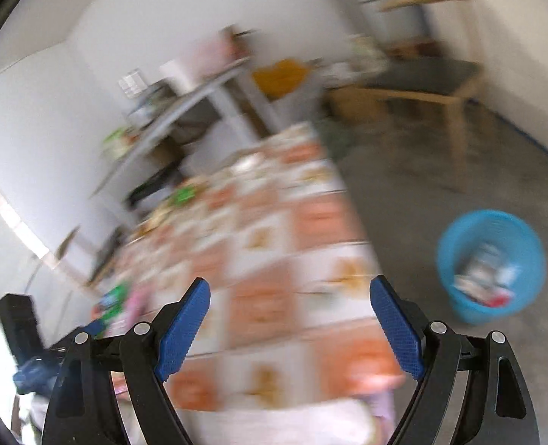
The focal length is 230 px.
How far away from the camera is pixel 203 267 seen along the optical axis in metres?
0.30

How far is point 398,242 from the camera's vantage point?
68.9cm

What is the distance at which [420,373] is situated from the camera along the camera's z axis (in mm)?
50

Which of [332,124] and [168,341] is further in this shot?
[332,124]

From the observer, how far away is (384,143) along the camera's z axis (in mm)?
1078

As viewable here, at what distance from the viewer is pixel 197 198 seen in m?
0.52

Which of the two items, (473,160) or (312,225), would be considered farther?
(473,160)

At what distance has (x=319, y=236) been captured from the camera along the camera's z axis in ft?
0.76

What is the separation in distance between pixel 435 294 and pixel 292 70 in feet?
5.45

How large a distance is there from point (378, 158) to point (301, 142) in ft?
2.54

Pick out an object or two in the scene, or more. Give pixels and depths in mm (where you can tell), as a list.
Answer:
- table (270, 274): 224 mm
- blue basket (491, 267)
- floor (474, 168): 649 mm

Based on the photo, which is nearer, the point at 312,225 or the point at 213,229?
the point at 312,225

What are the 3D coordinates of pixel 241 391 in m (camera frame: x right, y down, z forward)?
(-0.028, 0.133, 0.147)

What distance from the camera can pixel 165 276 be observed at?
0.35 m

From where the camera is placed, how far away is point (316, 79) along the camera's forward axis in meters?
1.15

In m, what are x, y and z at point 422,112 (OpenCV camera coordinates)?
(0.818, -0.626, 1.004)

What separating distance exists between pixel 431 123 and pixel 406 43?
450 mm

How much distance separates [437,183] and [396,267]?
39.5 centimetres
